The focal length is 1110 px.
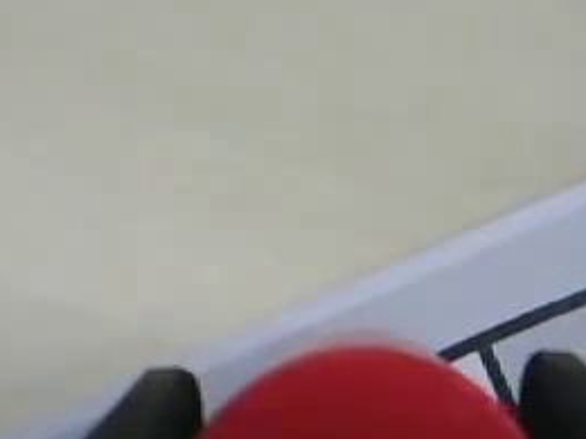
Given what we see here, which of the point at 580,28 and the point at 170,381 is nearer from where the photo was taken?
the point at 170,381

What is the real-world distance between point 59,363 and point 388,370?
0.094 metres

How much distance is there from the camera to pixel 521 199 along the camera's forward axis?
18.3 cm

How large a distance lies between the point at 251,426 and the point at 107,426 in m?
0.015

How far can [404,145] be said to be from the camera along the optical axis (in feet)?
0.609

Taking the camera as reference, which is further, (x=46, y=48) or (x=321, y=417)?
(x=46, y=48)

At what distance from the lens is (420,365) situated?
9.8 cm

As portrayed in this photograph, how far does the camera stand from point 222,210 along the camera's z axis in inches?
7.24

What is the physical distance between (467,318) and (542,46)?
0.049 meters

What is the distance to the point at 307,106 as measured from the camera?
0.615ft

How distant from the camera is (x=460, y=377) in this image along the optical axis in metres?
0.098

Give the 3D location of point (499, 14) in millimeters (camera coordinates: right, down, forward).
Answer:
(36, -35, 190)

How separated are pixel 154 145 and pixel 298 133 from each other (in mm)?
24

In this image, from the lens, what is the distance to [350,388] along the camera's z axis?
0.097 m

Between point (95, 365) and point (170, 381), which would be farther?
point (95, 365)

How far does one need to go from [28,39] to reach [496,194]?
0.276 ft

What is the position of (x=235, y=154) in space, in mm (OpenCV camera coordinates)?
(-10, -11, 186)

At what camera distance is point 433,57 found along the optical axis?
7.44 inches

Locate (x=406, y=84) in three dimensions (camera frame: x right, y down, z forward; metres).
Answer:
(0.019, -0.023, 0.188)

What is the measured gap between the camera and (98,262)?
0.182 m
